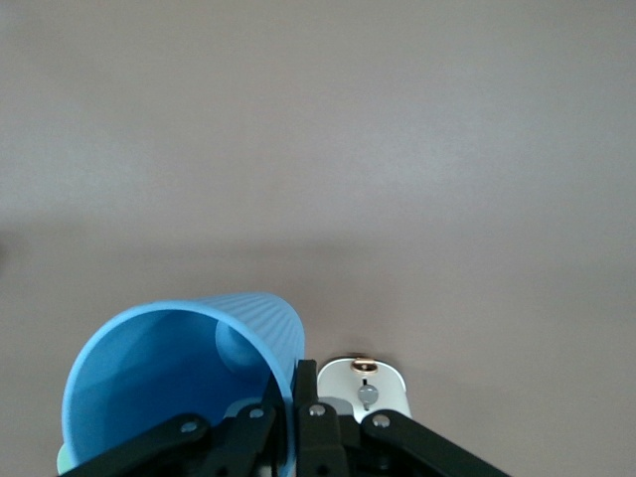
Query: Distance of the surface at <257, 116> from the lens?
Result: 55.9 cm.
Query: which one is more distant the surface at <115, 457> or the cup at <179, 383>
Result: The cup at <179, 383>.
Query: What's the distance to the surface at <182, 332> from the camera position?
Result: 19.2 cm.
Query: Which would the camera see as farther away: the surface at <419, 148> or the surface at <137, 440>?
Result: The surface at <419, 148>.
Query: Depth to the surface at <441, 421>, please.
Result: 59.1 cm.
